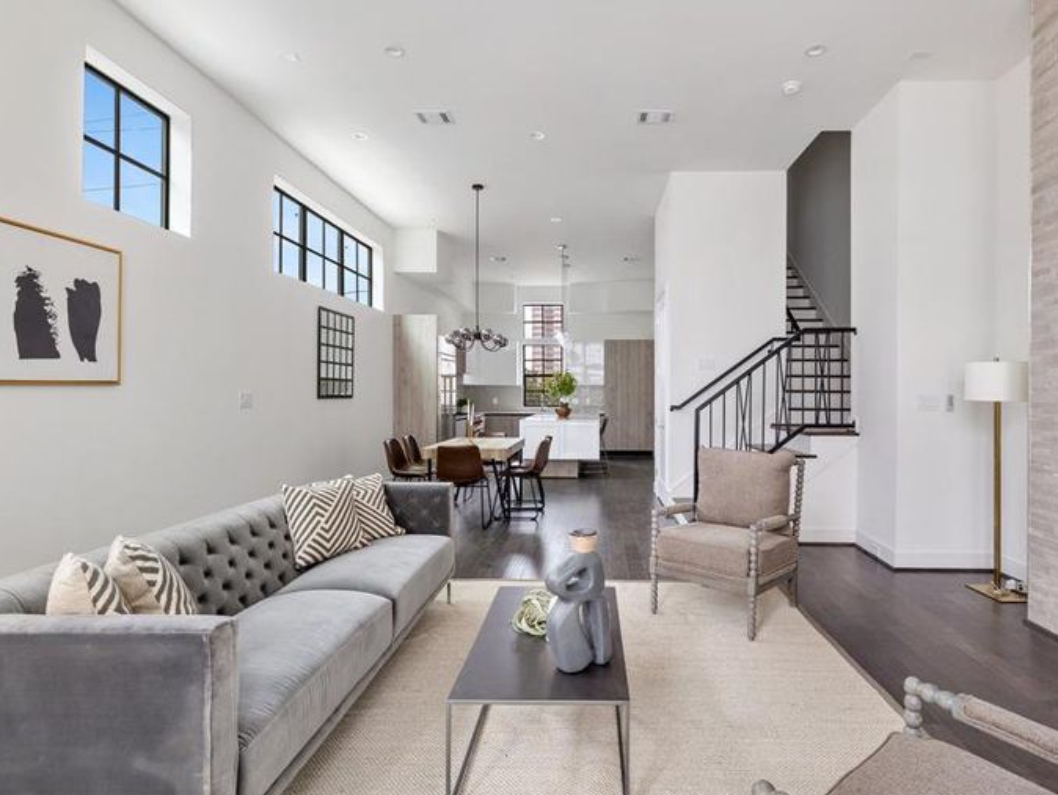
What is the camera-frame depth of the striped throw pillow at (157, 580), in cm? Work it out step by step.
Edges: (120, 536), (169, 615)
True size across the line of sight: about 28.8 cm
Apparent size = sqrt((169 - 120)^2 + (615 - 536)^2) = 93 px
Focal length: about 580 px
Distance = focal length * true size / apparent size = 580 * 28.8 / 93 = 179.6 cm
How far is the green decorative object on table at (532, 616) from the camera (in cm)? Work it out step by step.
Edges: (538, 588), (526, 636)
True size across the line of sight: about 18.3 cm
Apparent size = sqrt((538 - 526)^2 + (636 - 588)^2) = 49 px
Distance = focal length * true size / apparent size = 580 * 18.3 / 49 = 216.6 cm
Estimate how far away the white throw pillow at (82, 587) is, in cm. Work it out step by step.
Edges: (44, 611), (129, 611)
True size across the line of sight: about 23.0 cm
Apparent size = 129 - 44 = 85 px
Distance = focal length * true size / apparent size = 580 * 23.0 / 85 = 156.9 cm
